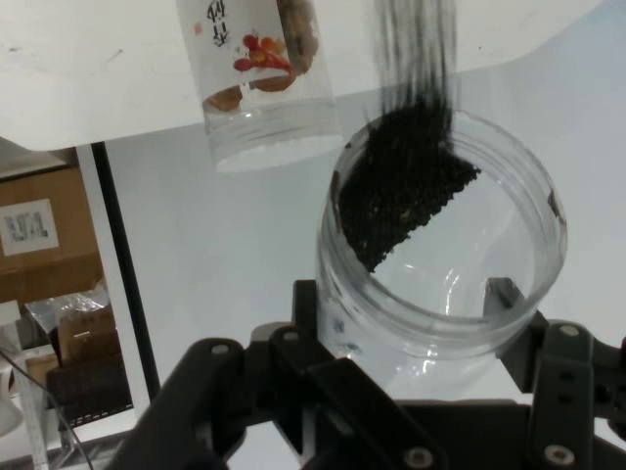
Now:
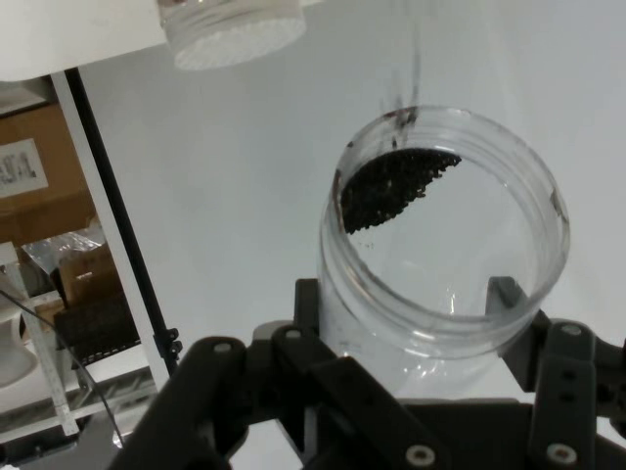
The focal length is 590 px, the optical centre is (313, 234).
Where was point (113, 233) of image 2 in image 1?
[119, 295]
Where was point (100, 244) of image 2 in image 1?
[102, 305]
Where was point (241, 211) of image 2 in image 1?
[248, 283]
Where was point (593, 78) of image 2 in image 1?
[602, 178]
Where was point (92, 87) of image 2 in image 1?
[114, 155]
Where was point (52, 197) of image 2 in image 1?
[62, 257]
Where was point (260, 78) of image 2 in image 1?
hidden
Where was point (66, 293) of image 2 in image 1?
[61, 352]
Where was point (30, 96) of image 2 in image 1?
[51, 159]
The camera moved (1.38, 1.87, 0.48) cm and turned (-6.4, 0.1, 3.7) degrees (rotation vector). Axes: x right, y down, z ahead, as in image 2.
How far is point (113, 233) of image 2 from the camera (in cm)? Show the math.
Same point in image 1: (119, 295)
Lens distortion: small
Corrected for the turn = (119, 295) rotated by (6.4, -0.1, -3.7) degrees = (121, 241)
Disparity in x = 121 − 113 = 8 px, too small to triangulate
Estimated depth ≈ 95.5 cm
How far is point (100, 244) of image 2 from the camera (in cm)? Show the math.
Same point in image 1: (102, 305)
Lens distortion: small
Corrected for the turn = (102, 305) rotated by (6.4, -0.1, -3.7) degrees = (105, 252)
Disparity in y = 252 − 244 = 8 px, too small to triangulate
Estimated depth ≈ 136.3 cm
